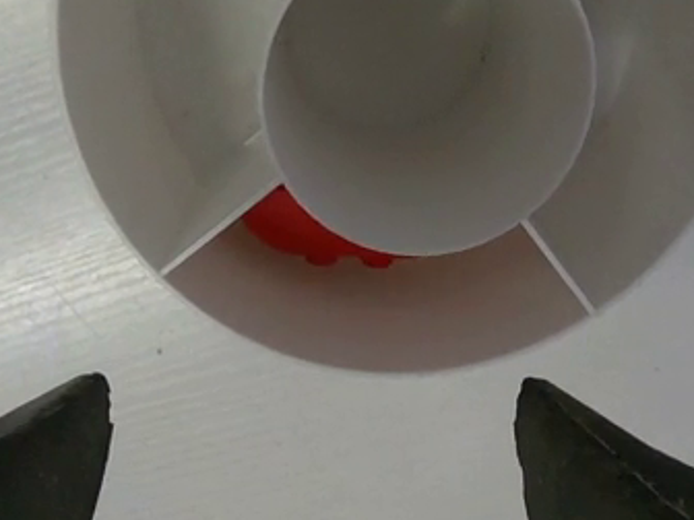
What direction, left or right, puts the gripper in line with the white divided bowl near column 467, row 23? right
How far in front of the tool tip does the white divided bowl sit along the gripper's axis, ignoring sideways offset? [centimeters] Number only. 12.7
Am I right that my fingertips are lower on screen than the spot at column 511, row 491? no
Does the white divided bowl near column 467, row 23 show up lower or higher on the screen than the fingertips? higher
